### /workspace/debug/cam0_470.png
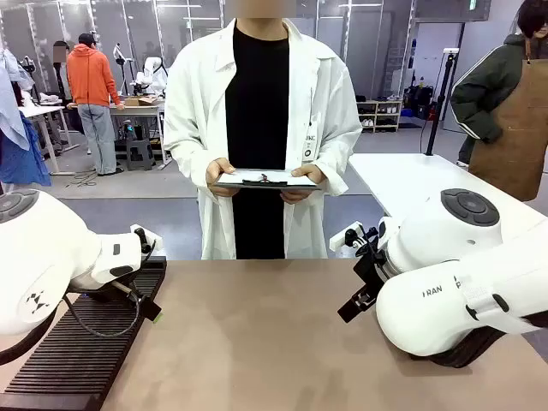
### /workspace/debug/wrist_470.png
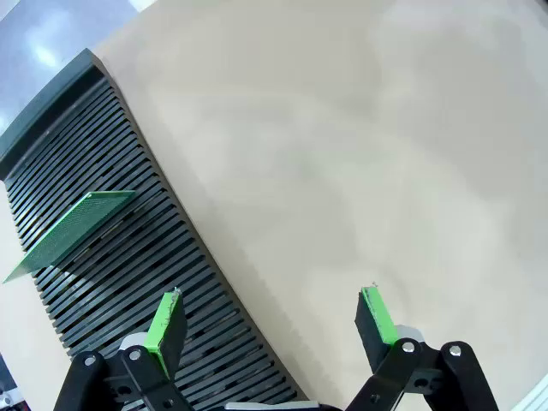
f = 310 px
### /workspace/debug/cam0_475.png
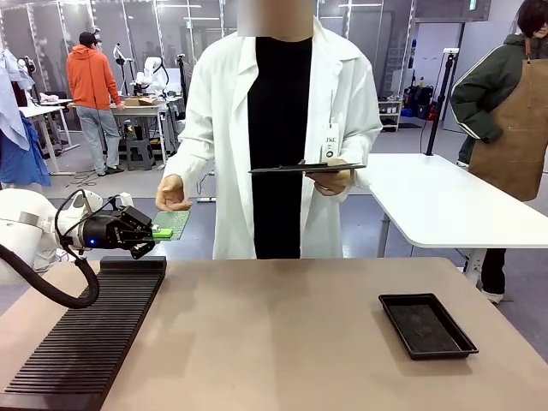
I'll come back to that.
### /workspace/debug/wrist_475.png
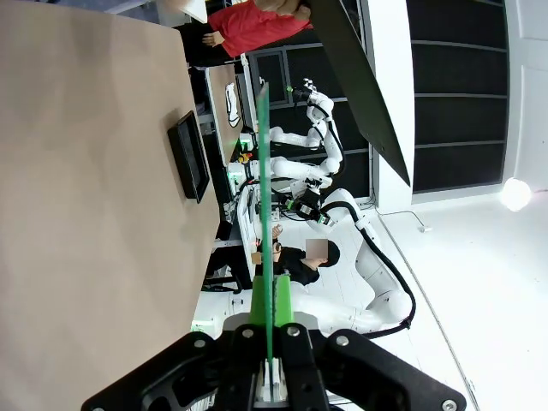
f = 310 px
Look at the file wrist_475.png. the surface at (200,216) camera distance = 0.77 meters.
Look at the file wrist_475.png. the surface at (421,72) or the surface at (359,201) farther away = The surface at (359,201).
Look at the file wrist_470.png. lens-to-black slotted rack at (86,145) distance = 0.25 meters.
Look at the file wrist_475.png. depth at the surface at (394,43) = 3.88 meters.
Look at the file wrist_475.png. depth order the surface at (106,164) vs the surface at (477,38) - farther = The surface at (477,38).
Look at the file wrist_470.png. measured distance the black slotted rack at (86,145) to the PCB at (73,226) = 0.09 meters.
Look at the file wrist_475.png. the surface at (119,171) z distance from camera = 0.39 meters.
